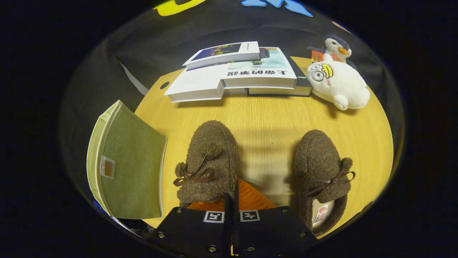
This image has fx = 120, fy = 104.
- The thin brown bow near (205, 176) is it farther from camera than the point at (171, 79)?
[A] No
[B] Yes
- A
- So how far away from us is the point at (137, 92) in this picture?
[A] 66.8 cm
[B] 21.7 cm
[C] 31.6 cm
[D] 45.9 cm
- A
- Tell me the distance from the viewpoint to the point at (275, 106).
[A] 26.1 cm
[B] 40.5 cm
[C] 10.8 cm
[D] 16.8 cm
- A
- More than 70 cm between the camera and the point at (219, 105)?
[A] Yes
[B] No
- B
